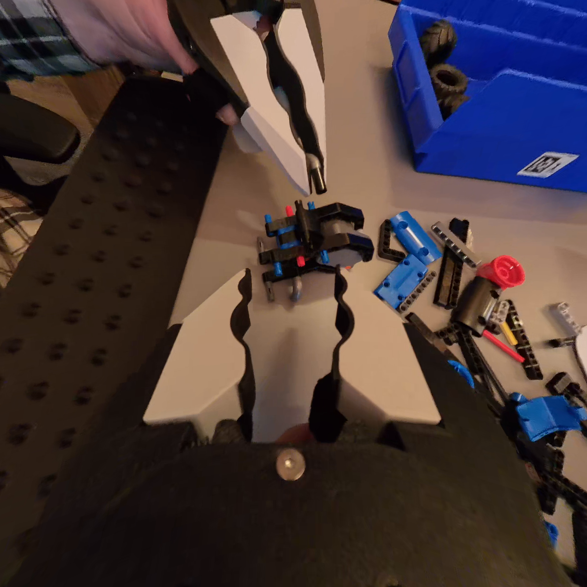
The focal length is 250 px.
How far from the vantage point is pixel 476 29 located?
0.302 meters

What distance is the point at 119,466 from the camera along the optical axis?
5.2 centimetres

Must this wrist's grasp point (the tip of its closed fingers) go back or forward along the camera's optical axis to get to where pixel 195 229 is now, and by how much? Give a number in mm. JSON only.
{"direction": "forward", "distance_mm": 52}

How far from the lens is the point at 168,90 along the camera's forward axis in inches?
9.06

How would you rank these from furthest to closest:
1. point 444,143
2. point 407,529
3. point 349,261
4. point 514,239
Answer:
point 514,239 > point 444,143 > point 349,261 > point 407,529

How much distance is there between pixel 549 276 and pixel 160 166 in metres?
0.387

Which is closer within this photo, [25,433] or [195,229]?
[25,433]

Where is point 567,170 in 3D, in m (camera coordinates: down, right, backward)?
(-0.136, 0.301, -0.271)

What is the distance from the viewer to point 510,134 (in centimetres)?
22.4

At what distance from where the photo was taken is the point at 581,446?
0.654ft

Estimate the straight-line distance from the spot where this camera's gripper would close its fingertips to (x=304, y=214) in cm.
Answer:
3.8

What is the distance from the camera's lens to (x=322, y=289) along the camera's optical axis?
210 millimetres

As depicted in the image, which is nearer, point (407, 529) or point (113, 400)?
point (407, 529)

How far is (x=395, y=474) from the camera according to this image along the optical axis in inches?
1.89

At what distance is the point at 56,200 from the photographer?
177 millimetres

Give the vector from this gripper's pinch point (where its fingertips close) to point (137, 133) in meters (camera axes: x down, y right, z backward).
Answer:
(-0.121, -0.133, -0.056)

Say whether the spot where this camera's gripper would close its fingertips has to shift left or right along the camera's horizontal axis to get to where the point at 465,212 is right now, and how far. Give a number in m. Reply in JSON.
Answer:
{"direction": "right", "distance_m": 0.186}

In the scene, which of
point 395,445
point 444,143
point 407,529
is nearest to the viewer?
point 407,529

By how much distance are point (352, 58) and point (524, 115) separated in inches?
9.12

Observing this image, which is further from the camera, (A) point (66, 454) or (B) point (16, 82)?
(B) point (16, 82)

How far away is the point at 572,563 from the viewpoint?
170mm

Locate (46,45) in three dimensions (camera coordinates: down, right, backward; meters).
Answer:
(-0.187, -0.186, -0.185)

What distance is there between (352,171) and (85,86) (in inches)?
22.46

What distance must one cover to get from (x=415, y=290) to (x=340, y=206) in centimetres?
10.4

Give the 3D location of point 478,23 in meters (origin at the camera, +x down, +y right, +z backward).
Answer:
(-0.326, 0.224, -0.298)

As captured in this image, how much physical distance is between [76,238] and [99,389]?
104mm

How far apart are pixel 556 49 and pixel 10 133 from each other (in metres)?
0.708
